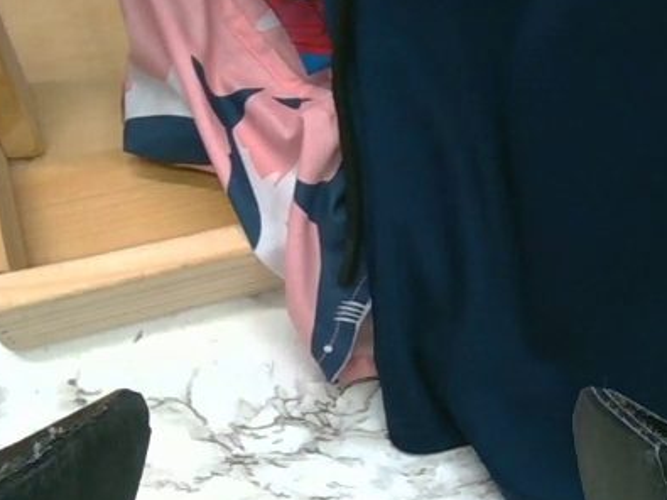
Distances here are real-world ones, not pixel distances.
[request] Report the point-to-point distance between the point at (559, 367) and the point at (520, 483). Reply in plain English.
[reply] Close to 6.3 centimetres.
[request] Which is farther from the spot the photo was taken from, the point at (559, 367) or the point at (532, 108)? Reply in plain English.
[reply] The point at (559, 367) is more distant.
[request] Find the distance between the point at (531, 468) and the point at (205, 21). Reply in plain English.
[reply] About 24.3 centimetres apart.
[request] Could you figure out which of the point at (546, 54) and the point at (414, 157) is farther away? Reply in plain English.
[reply] The more distant is the point at (414, 157).
